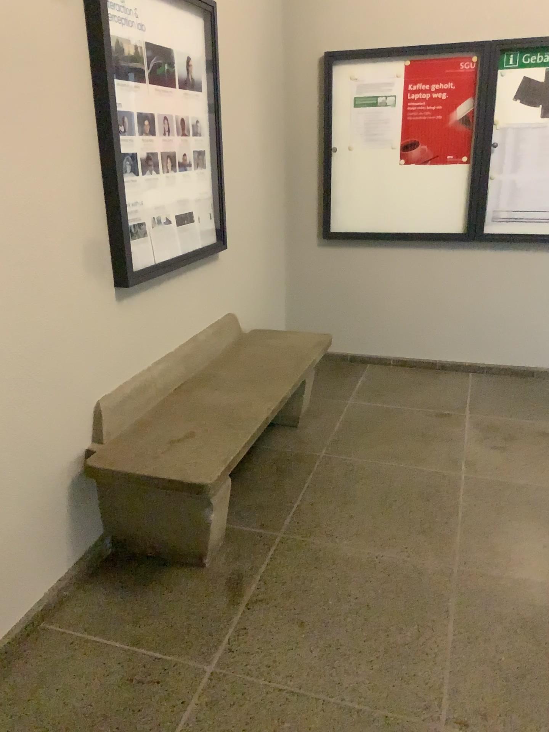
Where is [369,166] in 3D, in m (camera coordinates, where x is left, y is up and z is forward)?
(-0.61, 1.23, 3.89)

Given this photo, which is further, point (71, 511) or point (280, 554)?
point (280, 554)

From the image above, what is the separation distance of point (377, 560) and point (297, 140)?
2.80 meters

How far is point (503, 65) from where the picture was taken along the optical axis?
11.4 feet

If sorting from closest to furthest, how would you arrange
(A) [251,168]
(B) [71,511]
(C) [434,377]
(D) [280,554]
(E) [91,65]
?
(E) [91,65] → (B) [71,511] → (D) [280,554] → (A) [251,168] → (C) [434,377]

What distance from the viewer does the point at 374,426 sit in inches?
132

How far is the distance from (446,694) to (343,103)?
330 centimetres

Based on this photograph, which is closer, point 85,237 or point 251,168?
point 85,237

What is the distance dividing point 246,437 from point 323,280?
84.6 inches

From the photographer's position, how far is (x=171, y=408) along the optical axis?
8.33 feet

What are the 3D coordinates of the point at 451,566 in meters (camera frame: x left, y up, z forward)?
(-0.66, -0.77, 2.23)

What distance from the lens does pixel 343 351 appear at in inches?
171

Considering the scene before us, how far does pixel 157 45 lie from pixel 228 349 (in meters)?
1.48

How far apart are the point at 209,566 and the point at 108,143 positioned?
1.59 m

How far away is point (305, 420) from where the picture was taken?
136 inches

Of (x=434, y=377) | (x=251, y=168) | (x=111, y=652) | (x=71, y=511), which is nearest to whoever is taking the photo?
(x=111, y=652)

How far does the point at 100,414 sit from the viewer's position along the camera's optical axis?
227cm

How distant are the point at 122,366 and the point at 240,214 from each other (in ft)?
4.55

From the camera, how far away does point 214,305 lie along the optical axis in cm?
322

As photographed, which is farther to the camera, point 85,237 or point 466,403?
point 466,403

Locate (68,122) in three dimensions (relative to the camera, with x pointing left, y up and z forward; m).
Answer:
(0.67, 0.76, 1.98)

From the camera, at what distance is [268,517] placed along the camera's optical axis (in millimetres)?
2566

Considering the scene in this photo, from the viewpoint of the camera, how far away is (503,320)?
3.91m
